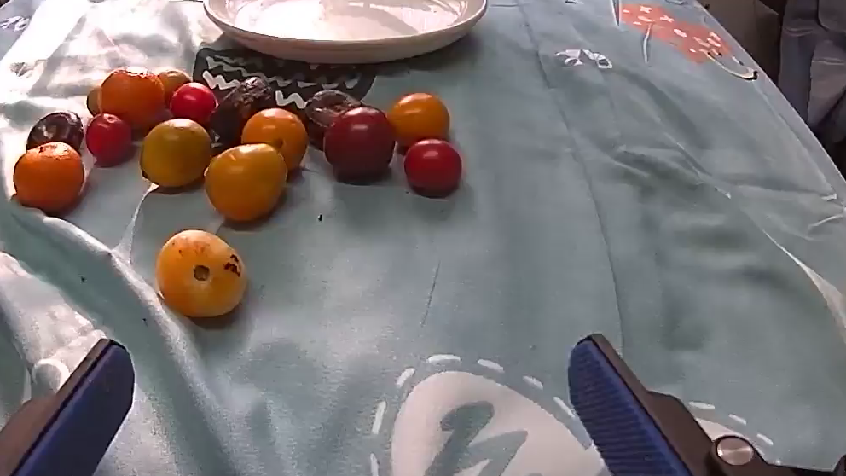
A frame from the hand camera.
What does the red tomato located at x=433, y=169 measure across? Reply in plain English.
The red tomato located at x=433, y=169 measures 3.1 cm across.
camera to the fruit located at x=200, y=276 distance pls
Reply in plain English.
Seen from the camera, the fruit located at x=200, y=276 lies at a depth of 20.7 cm.
Work out whether the red tomato located at x=433, y=169 or the white plate is the more distant one. Reply in plain English.
Between the red tomato located at x=433, y=169 and the white plate, the one lying at greater depth is the white plate.
